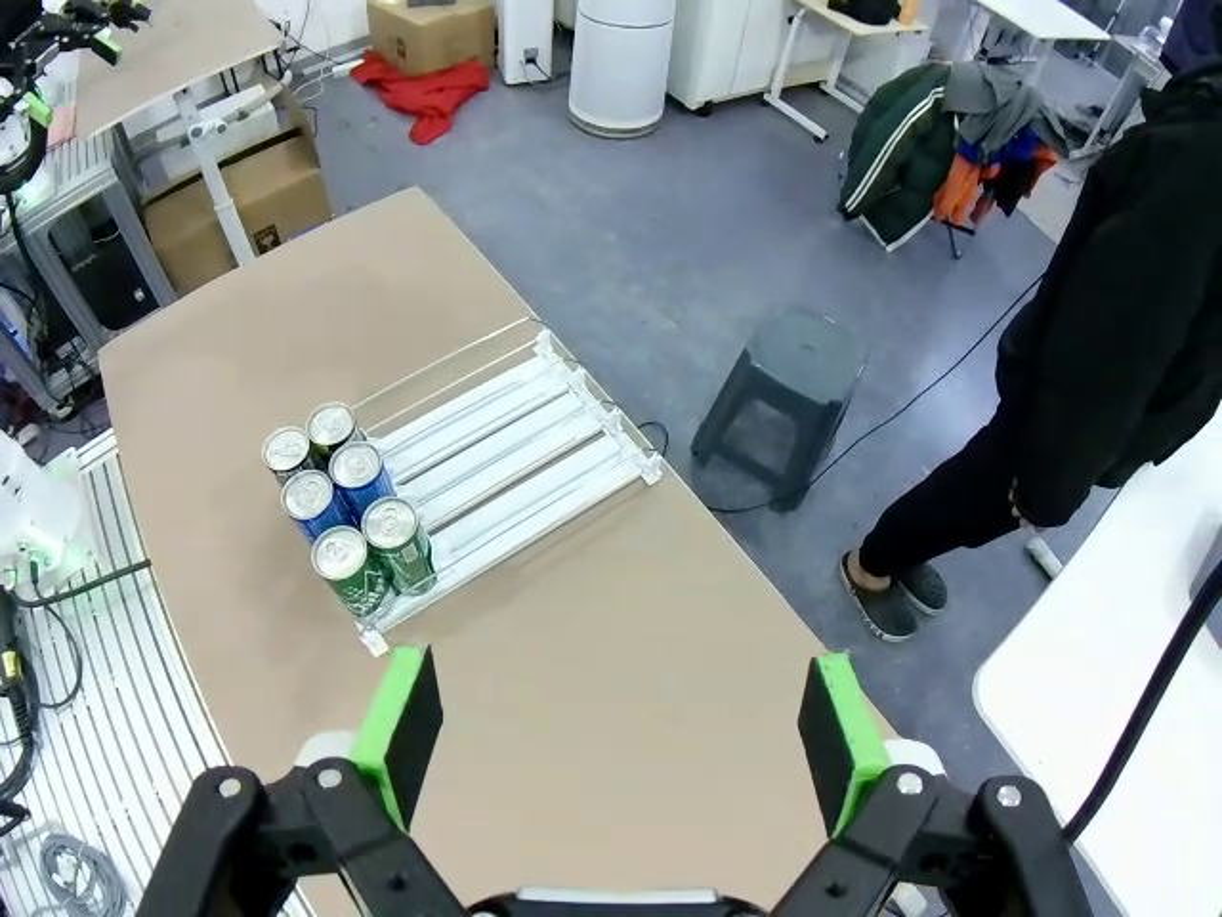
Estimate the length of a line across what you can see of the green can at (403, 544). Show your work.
Physical size: about 4.8 cm
Endpoints: (377, 557), (424, 535)
Size in pixels = sqrt((424 - 377)^2 + (557 - 535)^2) = 52 px
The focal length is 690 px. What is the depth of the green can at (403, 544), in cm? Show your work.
Depth = focal length * physical size / size in pixels = 690 * 4.8 / 52 = 63.7 cm
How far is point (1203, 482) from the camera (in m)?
0.871
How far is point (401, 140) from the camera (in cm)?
247.7
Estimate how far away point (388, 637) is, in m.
0.684
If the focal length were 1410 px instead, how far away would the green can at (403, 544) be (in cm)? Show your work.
Depth = focal length * physical size / size in pixels = 1410 * 4.8 / 52 = 130.2 cm
